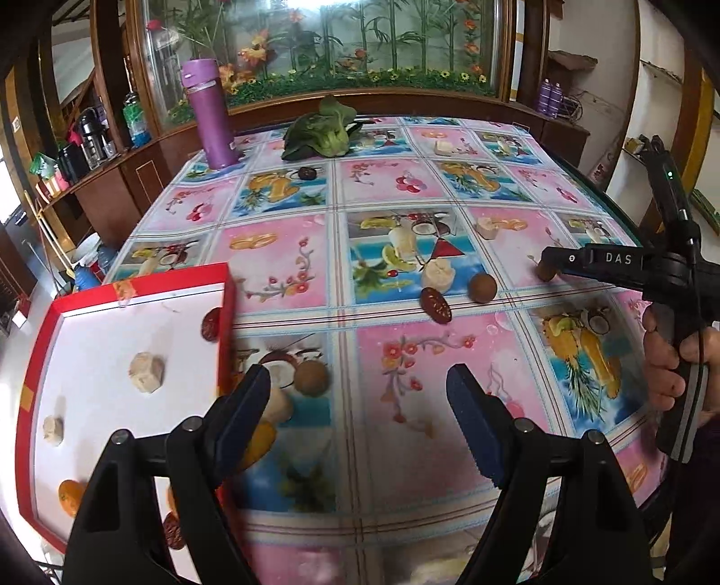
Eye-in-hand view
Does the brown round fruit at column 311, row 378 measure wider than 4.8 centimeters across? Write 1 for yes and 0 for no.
0
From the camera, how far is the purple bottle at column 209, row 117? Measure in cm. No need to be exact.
I'd say 35 centimeters.
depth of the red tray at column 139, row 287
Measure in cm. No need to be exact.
Roughly 20 centimeters.
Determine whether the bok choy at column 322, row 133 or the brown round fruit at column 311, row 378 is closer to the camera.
Going with the brown round fruit.
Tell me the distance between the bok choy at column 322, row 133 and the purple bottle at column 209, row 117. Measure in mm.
Approximately 210 millimeters.
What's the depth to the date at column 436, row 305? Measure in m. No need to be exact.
Depth: 0.20 meters.
